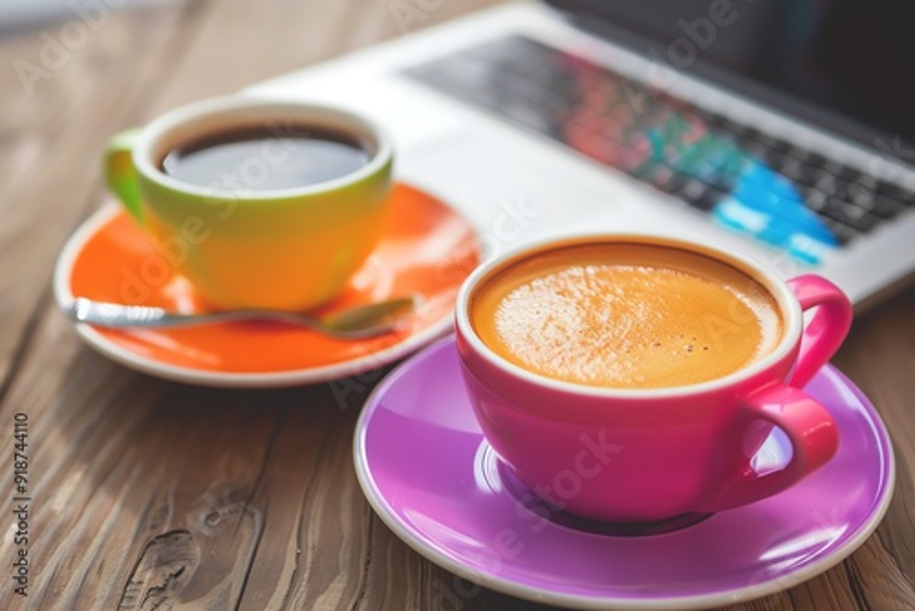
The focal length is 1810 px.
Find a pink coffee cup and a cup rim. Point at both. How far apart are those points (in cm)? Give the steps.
Pink coffee cup: pixel (661, 421), depth ≈ 45.0 cm
Cup rim: pixel (634, 394), depth ≈ 44.9 cm
Offset in the image plane ≈ 1.0 cm
Depth offset = 45.0 - 44.9 = 0.1 cm
Straight-line distance = √(offset in the image plane² + depth offset²) = √(1.0² + 0.1²) = 1.0 cm
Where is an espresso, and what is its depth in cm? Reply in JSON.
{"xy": [624, 317], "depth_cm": 49.5}
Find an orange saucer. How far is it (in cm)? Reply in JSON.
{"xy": [268, 346], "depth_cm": 58.2}
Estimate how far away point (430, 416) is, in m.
0.518
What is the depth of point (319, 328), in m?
0.588
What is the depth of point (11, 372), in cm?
59.2
